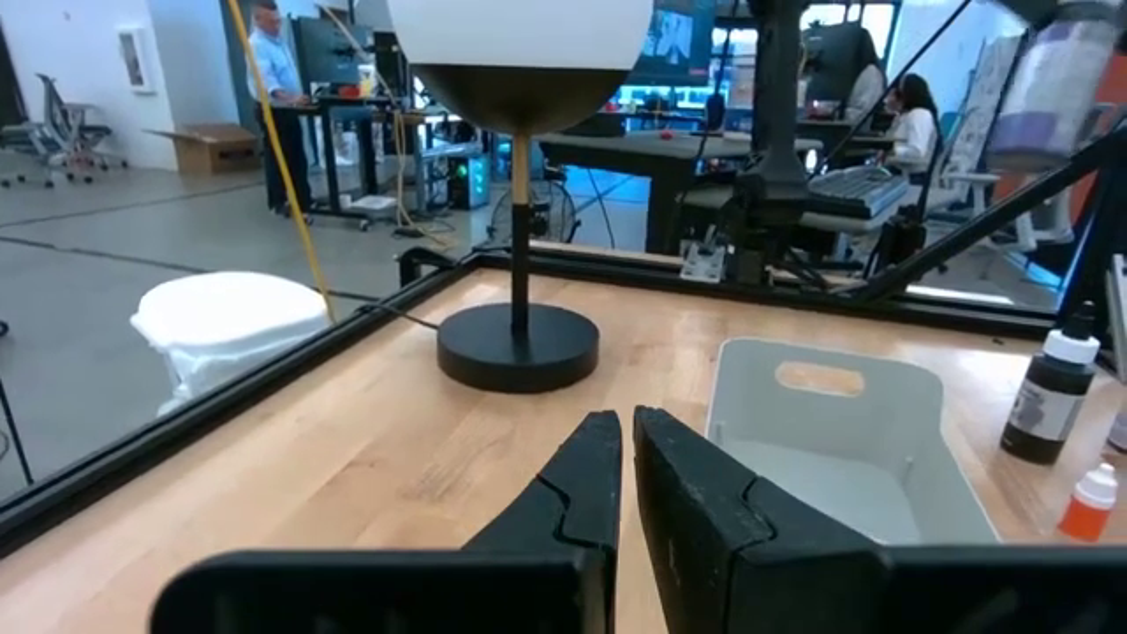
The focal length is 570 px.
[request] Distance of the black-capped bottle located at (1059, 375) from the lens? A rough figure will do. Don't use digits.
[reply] thirty-nine centimetres
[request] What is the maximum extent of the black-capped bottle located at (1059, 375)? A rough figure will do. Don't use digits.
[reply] twelve centimetres
